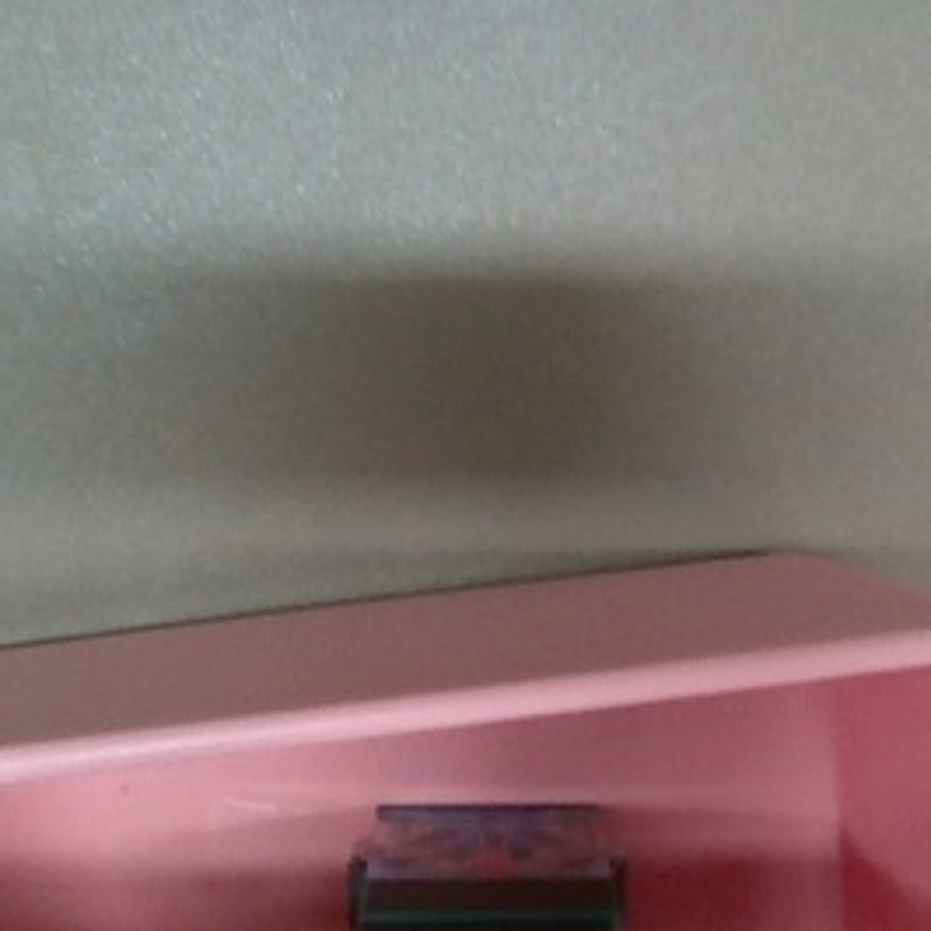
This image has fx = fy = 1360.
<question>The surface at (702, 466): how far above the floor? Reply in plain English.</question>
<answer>Relative to the floor, the height of the surface at (702, 466) is 0.0 cm.</answer>
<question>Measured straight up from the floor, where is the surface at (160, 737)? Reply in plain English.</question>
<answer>Relative to the floor, the height of the surface at (160, 737) is 6.8 cm.</answer>
